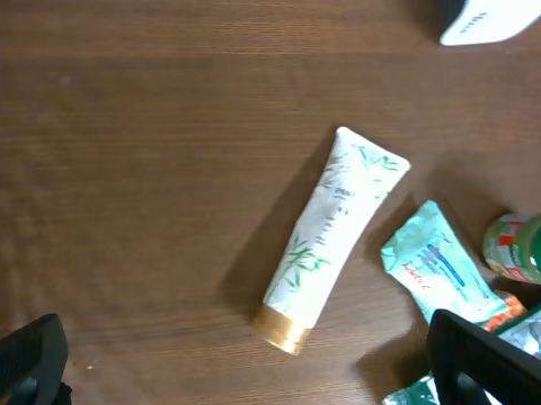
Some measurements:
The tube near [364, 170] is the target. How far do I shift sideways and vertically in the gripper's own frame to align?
right: 10.9 centimetres, then down: 5.2 centimetres
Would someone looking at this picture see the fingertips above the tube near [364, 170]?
no
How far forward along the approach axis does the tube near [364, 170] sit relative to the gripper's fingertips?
roughly 25.4 centimetres
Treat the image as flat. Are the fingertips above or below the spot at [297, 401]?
above
